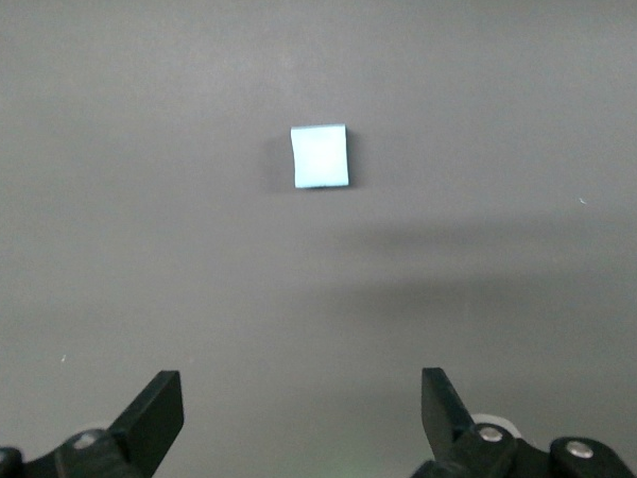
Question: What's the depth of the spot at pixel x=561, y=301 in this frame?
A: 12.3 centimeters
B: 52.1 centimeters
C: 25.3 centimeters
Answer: B

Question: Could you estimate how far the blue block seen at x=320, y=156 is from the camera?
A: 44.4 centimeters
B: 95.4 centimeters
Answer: A

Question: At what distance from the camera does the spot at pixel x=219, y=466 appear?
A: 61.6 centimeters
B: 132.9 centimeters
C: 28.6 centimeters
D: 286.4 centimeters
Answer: A

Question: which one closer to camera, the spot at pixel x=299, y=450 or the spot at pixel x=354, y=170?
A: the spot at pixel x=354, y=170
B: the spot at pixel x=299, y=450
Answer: A

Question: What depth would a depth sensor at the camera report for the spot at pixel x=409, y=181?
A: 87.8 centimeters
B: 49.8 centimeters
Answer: B

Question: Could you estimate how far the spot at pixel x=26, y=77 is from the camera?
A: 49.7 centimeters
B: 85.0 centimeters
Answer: A

